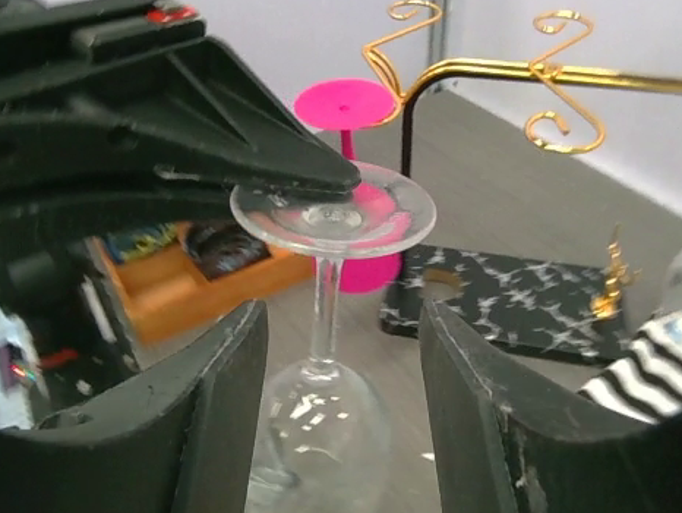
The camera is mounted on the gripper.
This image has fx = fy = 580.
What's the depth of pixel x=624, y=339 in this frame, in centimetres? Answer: 58.9
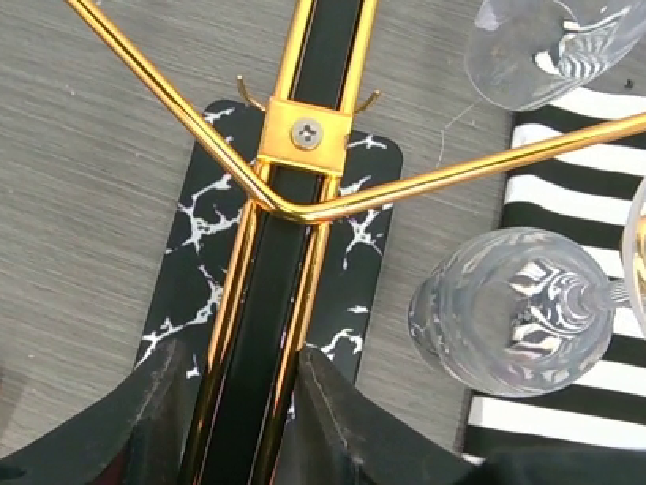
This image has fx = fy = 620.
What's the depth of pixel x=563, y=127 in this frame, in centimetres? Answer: 46.2
